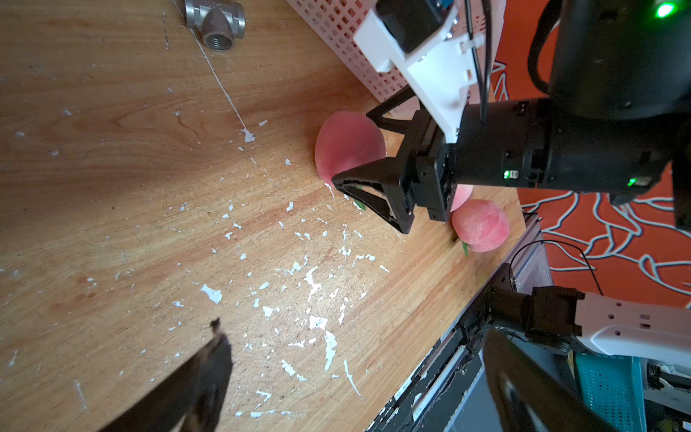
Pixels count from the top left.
horizontal and vertical end effector correction for the pink peach at (348, 130): left: 0.1 centimeters, then up: 4.6 centimeters
the pink peach at (348, 130) forward separation from the jaw tips along the gripper's axis: 17.7 centimeters
